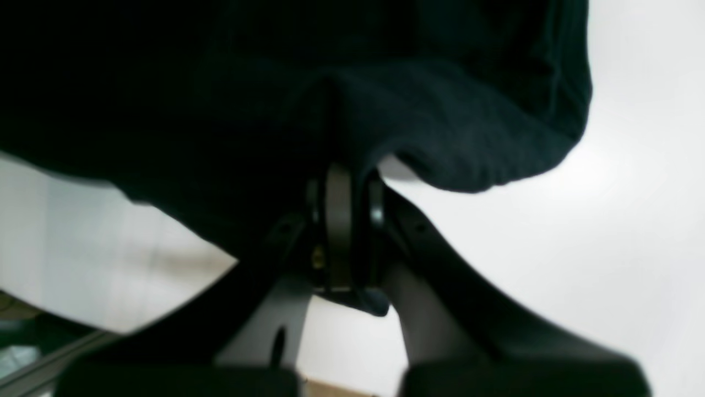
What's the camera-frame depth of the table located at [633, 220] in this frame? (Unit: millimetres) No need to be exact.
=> 199 mm
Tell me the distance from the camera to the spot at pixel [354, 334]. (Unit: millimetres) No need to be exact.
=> 230 mm
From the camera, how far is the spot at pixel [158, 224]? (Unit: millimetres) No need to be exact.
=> 239 mm
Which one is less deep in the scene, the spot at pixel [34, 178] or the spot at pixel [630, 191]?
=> the spot at pixel [630, 191]
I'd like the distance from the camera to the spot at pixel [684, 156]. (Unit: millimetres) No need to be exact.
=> 186 mm
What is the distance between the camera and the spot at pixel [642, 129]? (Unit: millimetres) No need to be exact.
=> 191 mm
